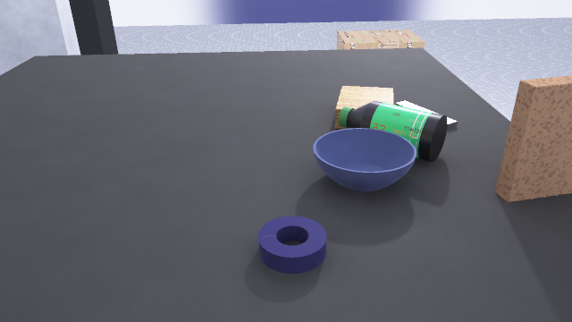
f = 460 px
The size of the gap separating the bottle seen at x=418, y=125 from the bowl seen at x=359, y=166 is 6mm.
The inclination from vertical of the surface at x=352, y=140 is 28 degrees.
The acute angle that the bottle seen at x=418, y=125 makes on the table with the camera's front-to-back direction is 54 degrees.
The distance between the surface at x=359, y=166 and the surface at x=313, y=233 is 181mm.
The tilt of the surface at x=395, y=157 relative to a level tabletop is 52 degrees.
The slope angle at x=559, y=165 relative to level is 90 degrees.
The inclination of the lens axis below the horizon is 27 degrees.
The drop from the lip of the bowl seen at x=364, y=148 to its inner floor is 39mm.
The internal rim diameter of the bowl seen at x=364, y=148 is 120mm.
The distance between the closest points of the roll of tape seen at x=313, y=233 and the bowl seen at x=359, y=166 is 78mm.
